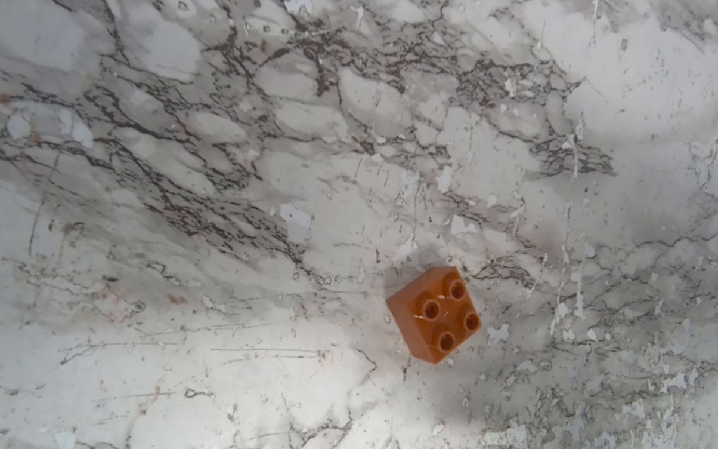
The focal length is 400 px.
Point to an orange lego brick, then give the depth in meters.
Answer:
(433, 314), 0.178 meters

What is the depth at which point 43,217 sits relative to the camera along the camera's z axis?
140 millimetres

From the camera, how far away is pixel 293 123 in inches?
7.17

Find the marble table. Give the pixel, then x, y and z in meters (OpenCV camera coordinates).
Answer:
(189, 166), at (-0.069, -0.021, 0.162)

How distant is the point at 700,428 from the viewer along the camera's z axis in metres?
0.283

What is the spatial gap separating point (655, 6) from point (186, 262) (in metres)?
0.318

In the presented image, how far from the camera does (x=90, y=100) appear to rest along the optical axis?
15.0 cm

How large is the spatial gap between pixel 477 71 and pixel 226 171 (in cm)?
14.0

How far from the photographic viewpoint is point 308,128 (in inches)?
7.27

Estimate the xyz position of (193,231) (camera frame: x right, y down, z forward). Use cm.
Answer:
(-6.8, 0.3, 16.0)

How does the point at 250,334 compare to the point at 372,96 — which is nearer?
the point at 250,334

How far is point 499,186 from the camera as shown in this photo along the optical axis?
0.743 ft

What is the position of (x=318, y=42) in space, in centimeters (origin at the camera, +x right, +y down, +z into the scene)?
(-1.9, -7.4, 19.0)

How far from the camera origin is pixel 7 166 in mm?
137

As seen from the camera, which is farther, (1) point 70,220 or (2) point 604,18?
(2) point 604,18

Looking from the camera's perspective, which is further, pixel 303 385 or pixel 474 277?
pixel 474 277

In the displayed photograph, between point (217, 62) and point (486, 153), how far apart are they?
0.457 ft

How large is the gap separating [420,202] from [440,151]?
2.7 cm

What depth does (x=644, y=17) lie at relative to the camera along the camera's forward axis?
0.282m
